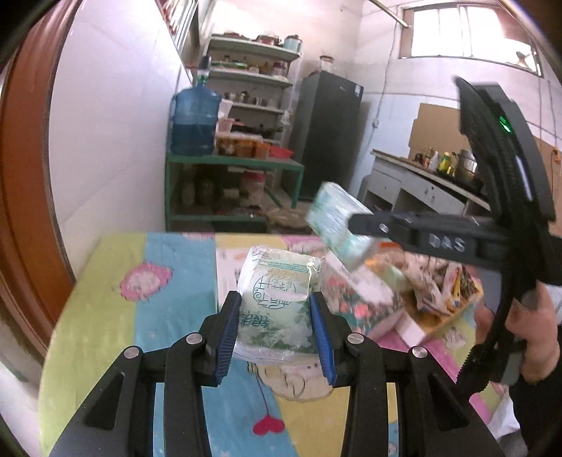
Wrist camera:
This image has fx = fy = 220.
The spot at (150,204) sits 779 millimetres from the camera.
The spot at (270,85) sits 2016 millimetres from the camera.
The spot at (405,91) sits 1535 millimetres from the camera.
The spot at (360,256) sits 190 millimetres from the camera.
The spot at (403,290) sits 290 millimetres from the camera.
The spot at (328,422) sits 143 millimetres from the camera.
